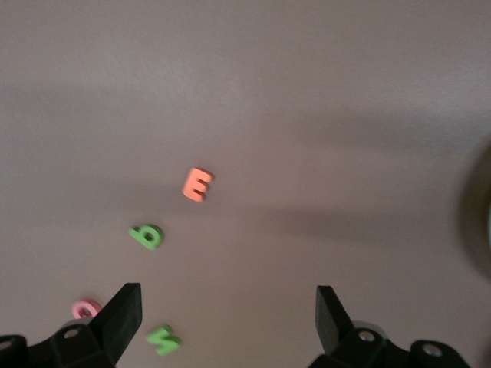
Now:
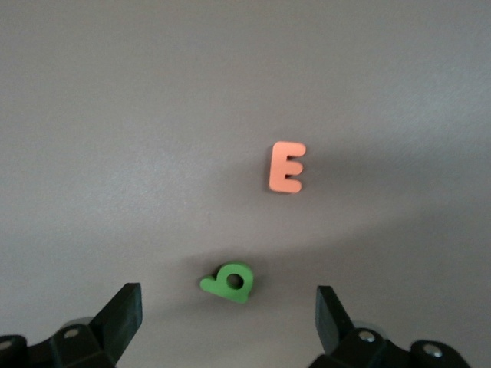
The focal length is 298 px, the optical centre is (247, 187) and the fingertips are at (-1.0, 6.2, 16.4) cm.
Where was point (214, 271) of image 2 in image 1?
[138, 225]
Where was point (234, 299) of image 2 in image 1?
[147, 247]
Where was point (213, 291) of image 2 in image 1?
[135, 238]
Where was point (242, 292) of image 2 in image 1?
[152, 244]
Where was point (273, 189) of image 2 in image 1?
[186, 196]
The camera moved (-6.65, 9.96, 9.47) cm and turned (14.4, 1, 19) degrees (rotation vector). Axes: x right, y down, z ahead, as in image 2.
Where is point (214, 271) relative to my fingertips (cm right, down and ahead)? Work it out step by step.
Same point in image 1: (138, 225)
Lens distortion: small
With the camera's turn undone = (138, 225) rotated by (-14.4, -1, -19) degrees = (156, 343)
Parallax in y = 343 - 271 = 72 px
Pixels from centre = 343 - 187 = 156 px
Depth = (focal length * move down - pixels from centre * move ahead) / parallax = (298 * 9.96 - 156 * 9.47) / 72 = (2968.08 - 1477.32) / 72 = 1490.76 / 72 = 20.7 cm
Right of the camera = (x - centre x) * depth / focal length = (214 - 247) * 20.7 / 298 = -2.3 cm
Down from the camera = (y - centre y) * depth / focal length = (271 - 187) * 20.7 / 298 = 5.8 cm
Offset = (right, down, depth) - fingertips = (-2.3, 5.8, 20.7) - (-1.0, 6.2, 16.4) = (-1.3, -0.4, 4.3) cm
Between the fingers? no
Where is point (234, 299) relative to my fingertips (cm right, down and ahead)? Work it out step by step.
Same point in image 1: (147, 247)
Lens distortion: small
With the camera's turn undone = (147, 247) rotated by (-14.4, -1, -19) degrees = (172, 365)
Parallax in y = 365 - 299 = 66 px
Pixels from centre = 365 - 187 = 178 px
Depth = (focal length * move down - pixels from centre * move ahead) / parallax = (298 * 9.96 - 178 * 9.47) / 66 = (2968.08 - 1685.66) / 66 = 1282.42 / 66 = 19.4 cm
Right of the camera = (x - centre x) * depth / focal length = (234 - 247) * 19.4 / 298 = -0.8 cm
Down from the camera = (y - centre y) * depth / focal length = (299 - 187) * 19.4 / 298 = 7.3 cm
Offset = (right, down, depth) - fingertips = (-0.8, 7.3, 19.4) - (-1.0, 6.2, 16.4) = (0.2, 1.1, 3.0) cm
Between the fingers? no
